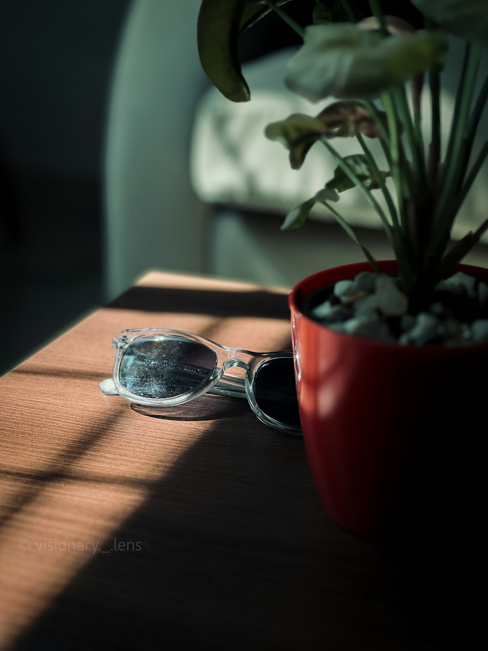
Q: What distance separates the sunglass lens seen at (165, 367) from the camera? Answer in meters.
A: About 0.506 meters
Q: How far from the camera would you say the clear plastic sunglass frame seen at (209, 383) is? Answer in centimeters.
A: About 49.1 centimeters
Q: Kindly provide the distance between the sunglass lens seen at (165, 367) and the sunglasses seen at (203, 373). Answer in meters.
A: About 0.024 meters
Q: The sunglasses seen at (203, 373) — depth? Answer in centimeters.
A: About 49.6 centimeters
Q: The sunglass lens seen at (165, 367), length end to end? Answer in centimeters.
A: About 5.3 centimeters
